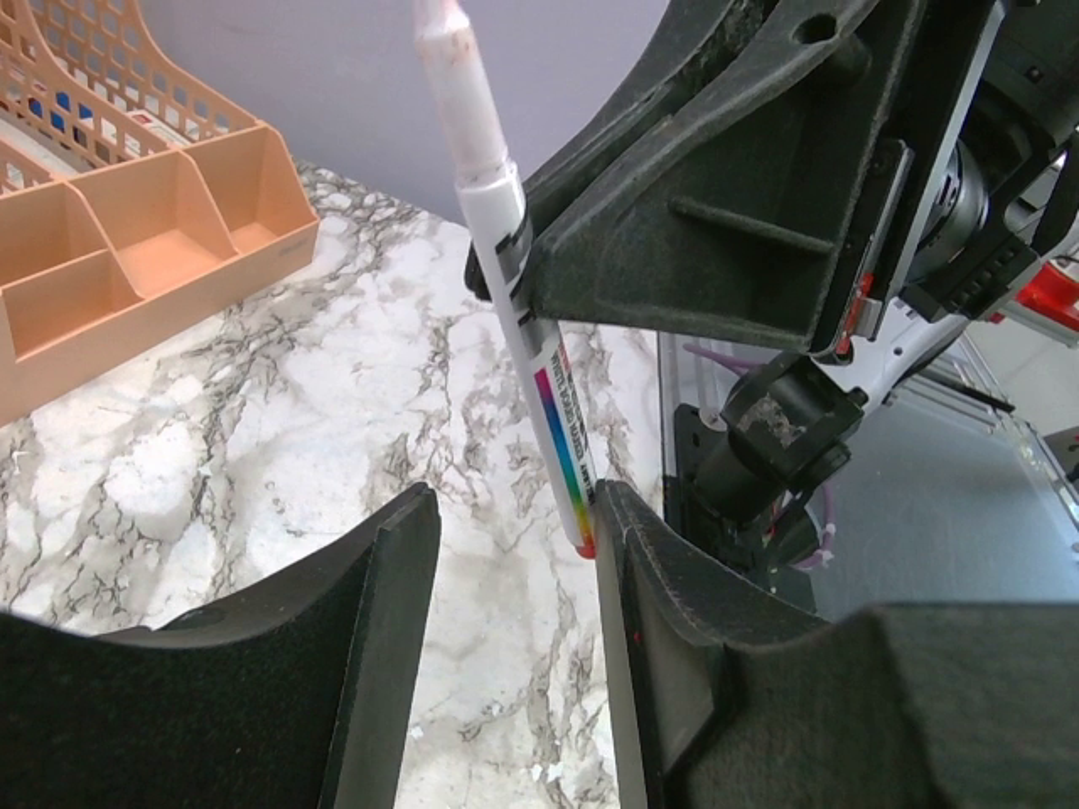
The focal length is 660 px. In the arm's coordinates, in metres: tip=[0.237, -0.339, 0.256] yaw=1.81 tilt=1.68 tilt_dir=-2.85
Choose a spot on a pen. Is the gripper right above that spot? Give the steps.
Pen: pixel (489, 181)
Going straight down, the gripper lands at: (513, 495)
Gap right in the picture ≈ -0.027 m
Gap up in the picture ≈ -0.001 m
Picture right, in the arm's axes = (cos(yaw), sin(yaw)) = (cos(1.81), sin(1.81)) = (-0.237, 0.972)
Picture up, in the arm's axes = (-sin(yaw), cos(yaw)) = (-0.972, -0.237)
Move = gap right · picture right + gap up · picture up = -0.027 · (-0.237, 0.972) + (-0.001) · (-0.972, -0.237) = (0.007, -0.026) m
New position = tip + move = (0.237, -0.339) + (0.007, -0.026) = (0.244, -0.365) m
Distance to move = √(0.007² + (-0.026)²) = 0.027 m
Lined up (within 0.02 m)? 0.027 ≥ 0.02, so no
